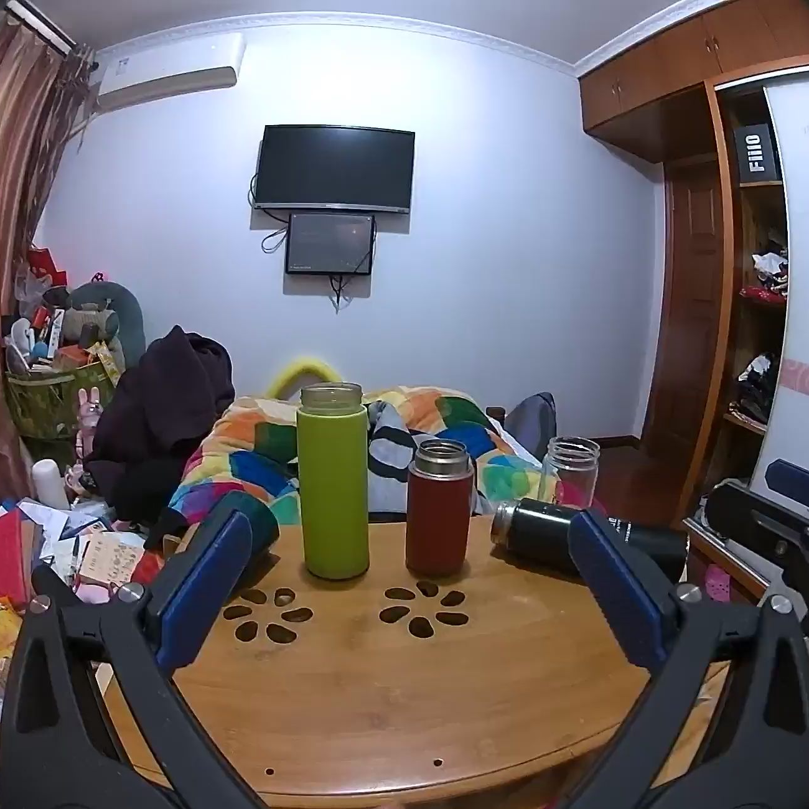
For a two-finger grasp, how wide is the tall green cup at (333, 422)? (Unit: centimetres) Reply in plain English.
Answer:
To fit around the tall green cup at (333, 422), the fingers should spread 6.0 cm.
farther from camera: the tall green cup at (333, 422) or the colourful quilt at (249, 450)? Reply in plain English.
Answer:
Checking the tall green cup at (333, 422) against the colourful quilt at (249, 450), the farther from the camera turns out to be the colourful quilt.
